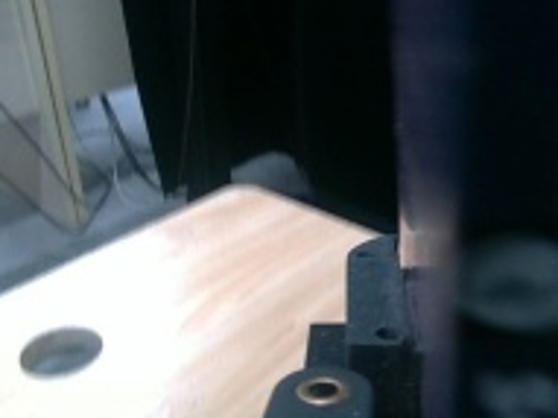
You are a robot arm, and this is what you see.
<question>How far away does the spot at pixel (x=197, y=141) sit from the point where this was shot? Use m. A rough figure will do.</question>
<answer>1.54 metres, roughly.</answer>
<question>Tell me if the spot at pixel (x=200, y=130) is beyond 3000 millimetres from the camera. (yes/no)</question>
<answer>no</answer>
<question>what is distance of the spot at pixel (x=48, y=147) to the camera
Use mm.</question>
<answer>Roughly 1625 millimetres from the viewpoint.</answer>
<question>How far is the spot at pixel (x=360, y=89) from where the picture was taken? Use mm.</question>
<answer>It's about 1525 millimetres away.</answer>
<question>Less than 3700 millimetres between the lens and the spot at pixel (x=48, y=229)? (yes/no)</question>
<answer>yes</answer>
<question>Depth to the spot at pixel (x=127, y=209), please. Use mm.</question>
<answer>Its depth is about 1805 millimetres.</answer>
